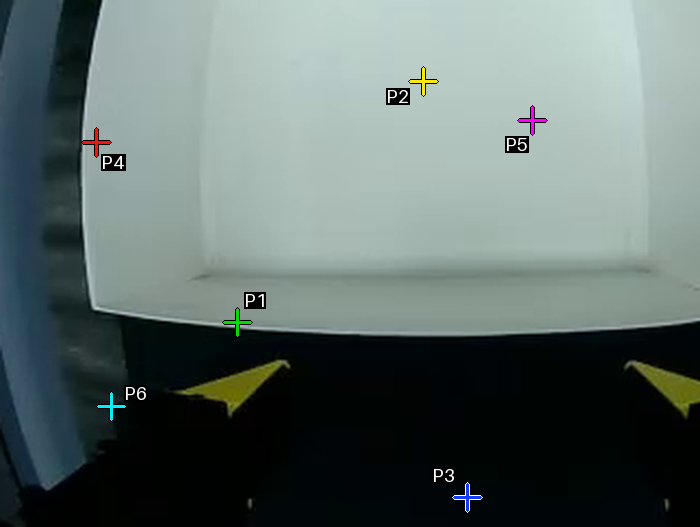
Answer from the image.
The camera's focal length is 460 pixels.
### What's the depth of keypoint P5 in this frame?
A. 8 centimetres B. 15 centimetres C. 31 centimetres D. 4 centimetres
C

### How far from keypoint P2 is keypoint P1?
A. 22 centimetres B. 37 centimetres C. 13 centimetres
A

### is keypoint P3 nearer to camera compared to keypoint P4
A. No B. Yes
A

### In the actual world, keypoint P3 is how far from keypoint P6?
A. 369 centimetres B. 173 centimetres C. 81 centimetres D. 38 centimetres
D

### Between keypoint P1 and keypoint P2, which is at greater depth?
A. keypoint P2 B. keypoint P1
A

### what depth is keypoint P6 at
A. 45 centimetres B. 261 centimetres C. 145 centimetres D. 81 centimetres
A

